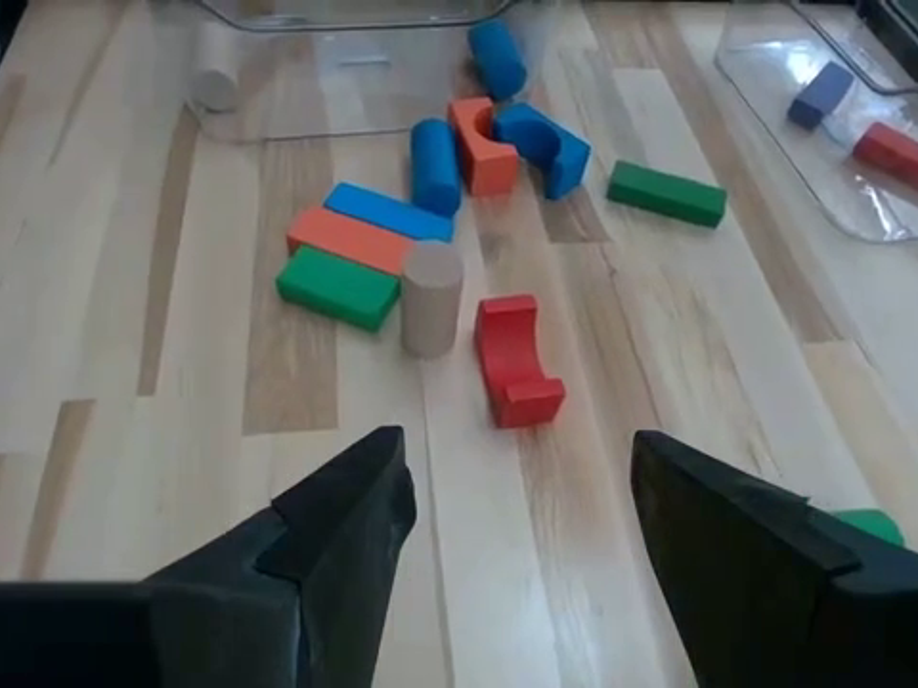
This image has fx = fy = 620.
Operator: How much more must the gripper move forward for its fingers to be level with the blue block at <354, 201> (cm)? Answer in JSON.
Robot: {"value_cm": 28.3}
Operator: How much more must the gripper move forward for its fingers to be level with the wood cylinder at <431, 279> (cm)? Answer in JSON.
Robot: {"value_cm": 18.3}
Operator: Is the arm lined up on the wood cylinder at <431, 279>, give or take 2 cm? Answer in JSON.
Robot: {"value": false}
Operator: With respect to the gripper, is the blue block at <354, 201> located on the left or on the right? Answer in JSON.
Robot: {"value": "left"}
